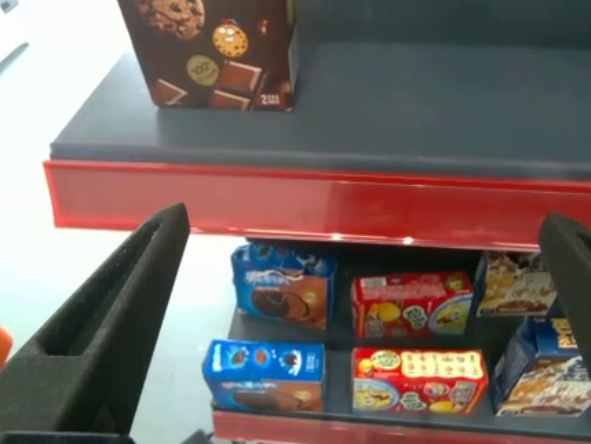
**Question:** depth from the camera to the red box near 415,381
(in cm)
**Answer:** 49.3 centimeters

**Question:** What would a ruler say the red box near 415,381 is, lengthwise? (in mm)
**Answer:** 144 millimeters

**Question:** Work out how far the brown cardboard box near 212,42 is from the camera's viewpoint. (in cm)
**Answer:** 24.5 centimeters

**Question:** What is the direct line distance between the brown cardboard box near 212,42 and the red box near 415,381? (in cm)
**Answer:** 39.2 centimeters

